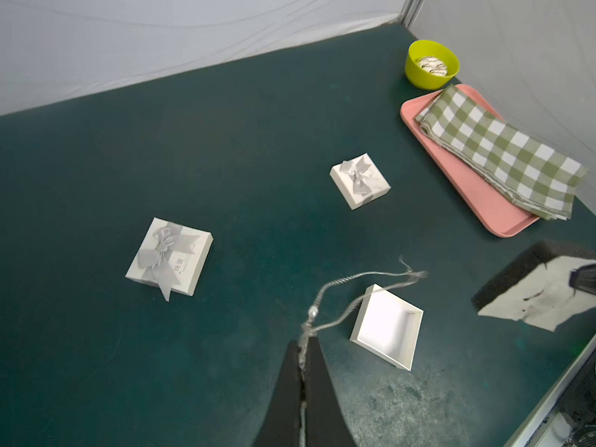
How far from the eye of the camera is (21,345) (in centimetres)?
28.9

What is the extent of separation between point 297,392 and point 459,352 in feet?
1.225

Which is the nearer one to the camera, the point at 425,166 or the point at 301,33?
the point at 425,166

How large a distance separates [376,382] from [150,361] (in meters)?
0.273

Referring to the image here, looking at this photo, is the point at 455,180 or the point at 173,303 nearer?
the point at 173,303

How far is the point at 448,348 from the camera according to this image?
34.6 cm

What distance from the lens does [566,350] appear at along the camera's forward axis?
365 mm

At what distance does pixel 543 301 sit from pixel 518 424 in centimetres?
25.8

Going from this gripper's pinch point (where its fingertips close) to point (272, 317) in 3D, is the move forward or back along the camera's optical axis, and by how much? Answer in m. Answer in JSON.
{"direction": "forward", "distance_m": 0.237}

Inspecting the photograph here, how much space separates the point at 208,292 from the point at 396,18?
80.4cm

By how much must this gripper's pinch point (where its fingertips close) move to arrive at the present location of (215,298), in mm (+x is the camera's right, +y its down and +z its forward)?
(-110, 45, 236)

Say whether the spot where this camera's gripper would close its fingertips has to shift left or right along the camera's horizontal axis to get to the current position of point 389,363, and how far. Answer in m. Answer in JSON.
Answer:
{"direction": "right", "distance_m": 0.118}

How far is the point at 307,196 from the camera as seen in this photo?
0.411 m

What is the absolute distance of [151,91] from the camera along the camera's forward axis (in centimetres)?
45.2

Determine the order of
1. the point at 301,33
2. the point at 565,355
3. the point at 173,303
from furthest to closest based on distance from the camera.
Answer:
the point at 301,33 → the point at 565,355 → the point at 173,303

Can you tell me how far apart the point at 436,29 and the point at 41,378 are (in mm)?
962

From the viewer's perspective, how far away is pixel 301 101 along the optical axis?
494 mm

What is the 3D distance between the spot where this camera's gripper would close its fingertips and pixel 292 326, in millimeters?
248

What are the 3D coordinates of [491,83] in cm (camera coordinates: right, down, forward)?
(45.7, -31.0, 57.5)

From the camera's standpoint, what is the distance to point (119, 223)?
0.355 metres

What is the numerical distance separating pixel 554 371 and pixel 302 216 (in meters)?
0.411

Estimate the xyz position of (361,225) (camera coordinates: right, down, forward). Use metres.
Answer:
(0.103, 0.002, 0.403)

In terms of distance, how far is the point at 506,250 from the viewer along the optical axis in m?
0.419

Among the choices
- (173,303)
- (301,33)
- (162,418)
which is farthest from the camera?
(301,33)

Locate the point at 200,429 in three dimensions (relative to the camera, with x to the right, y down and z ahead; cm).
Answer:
(-10.5, 20.9, 28.1)

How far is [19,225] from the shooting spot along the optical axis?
33.7cm
